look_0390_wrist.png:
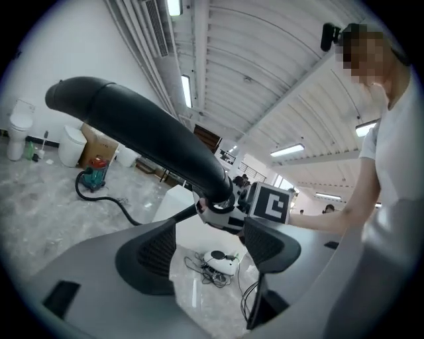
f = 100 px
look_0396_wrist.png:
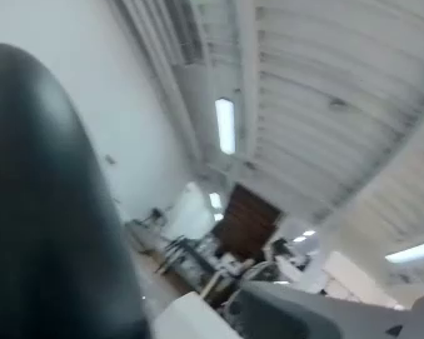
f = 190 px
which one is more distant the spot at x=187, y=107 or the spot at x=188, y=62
The spot at x=187, y=107.
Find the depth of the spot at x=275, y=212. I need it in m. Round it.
4.4 m.
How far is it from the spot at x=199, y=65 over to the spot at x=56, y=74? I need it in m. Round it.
2.0 m.
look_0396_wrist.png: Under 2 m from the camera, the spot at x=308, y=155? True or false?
False.
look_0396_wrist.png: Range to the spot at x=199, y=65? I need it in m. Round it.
2.8 m.
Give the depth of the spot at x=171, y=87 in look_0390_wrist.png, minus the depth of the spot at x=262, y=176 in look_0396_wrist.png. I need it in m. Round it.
-1.6 m.
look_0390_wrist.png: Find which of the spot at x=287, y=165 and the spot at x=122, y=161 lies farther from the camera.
The spot at x=287, y=165.
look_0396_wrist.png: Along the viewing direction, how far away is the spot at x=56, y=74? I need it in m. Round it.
1.7 m.
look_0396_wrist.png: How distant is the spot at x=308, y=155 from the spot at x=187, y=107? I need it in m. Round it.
2.1 m.
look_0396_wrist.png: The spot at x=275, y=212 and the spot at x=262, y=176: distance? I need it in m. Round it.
1.0 m.
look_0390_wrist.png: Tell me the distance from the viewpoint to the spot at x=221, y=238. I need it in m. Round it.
1.2 m.
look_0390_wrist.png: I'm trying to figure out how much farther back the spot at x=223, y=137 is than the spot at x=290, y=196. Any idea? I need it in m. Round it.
3.7 m.
